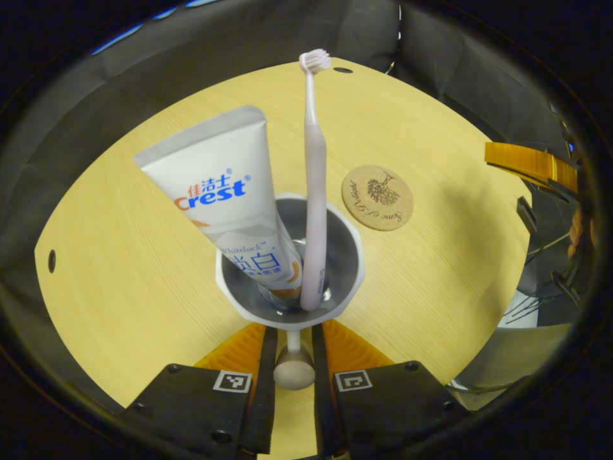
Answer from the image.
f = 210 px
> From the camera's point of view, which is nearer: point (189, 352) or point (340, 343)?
point (340, 343)
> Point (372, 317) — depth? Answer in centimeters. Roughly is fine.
18
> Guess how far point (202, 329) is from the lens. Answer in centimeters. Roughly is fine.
17
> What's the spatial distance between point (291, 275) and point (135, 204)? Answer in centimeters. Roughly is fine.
26
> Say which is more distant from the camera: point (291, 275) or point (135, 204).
point (135, 204)
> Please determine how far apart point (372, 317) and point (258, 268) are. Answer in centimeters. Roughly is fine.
15
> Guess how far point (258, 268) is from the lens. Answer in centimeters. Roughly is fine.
9
